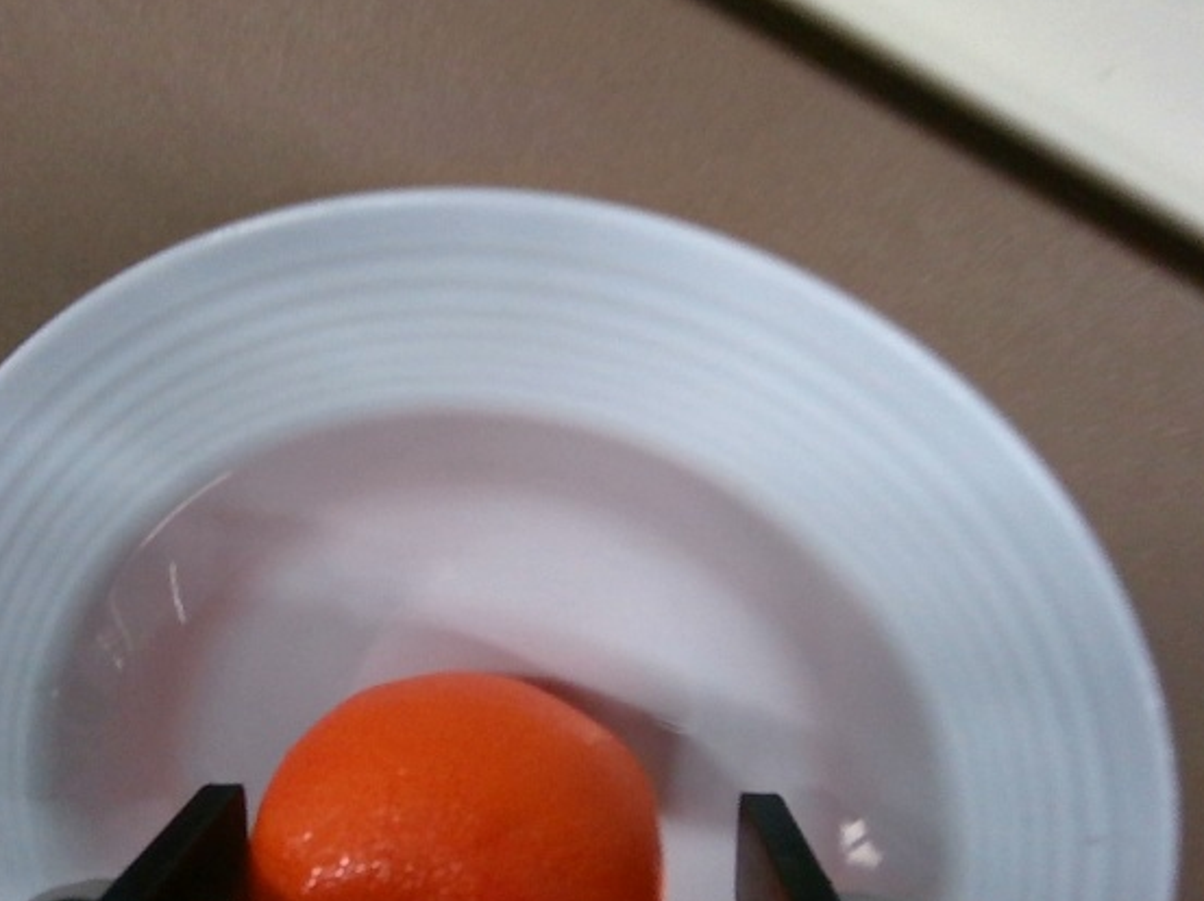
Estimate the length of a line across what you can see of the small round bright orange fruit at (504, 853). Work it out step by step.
Physical span ≈ 6.1 cm
Edge pixels: (251, 853), (658, 853)
Apparent span = 658 - 251 = 407 px
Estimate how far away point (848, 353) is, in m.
0.12
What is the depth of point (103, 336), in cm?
12.9
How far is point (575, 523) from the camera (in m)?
0.15
